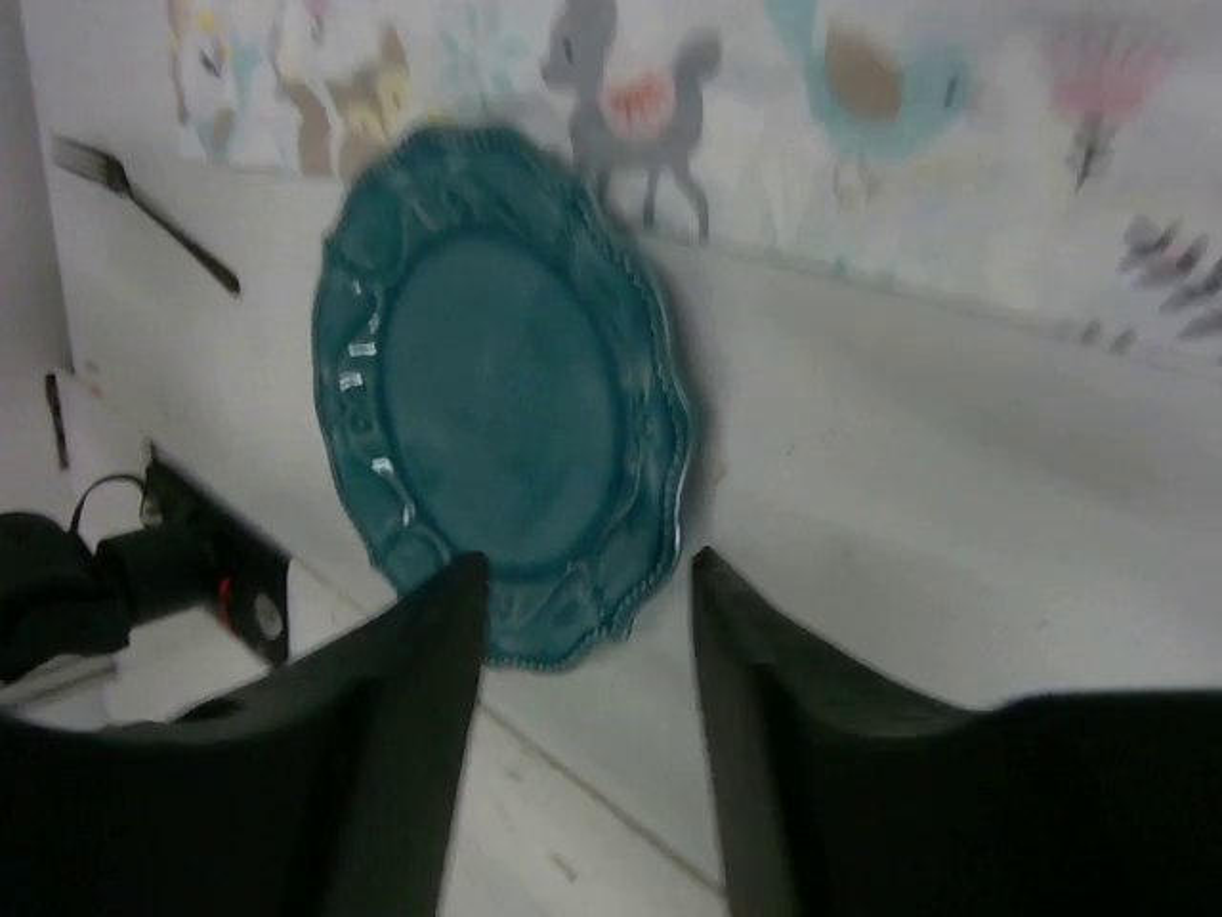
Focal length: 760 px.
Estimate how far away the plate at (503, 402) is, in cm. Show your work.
Real span ~ 19.5 cm
Opposite edges: (439, 128), (562, 668)
Span in pixels = sqrt((562 - 439)**2 + (668 - 128)**2) = 554 px
Depth = focal length * real span / span in pixels = 760 * 19.5 / 554 = 26.8 cm
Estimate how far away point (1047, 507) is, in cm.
18.1
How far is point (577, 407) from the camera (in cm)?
26.4
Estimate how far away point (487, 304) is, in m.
0.282
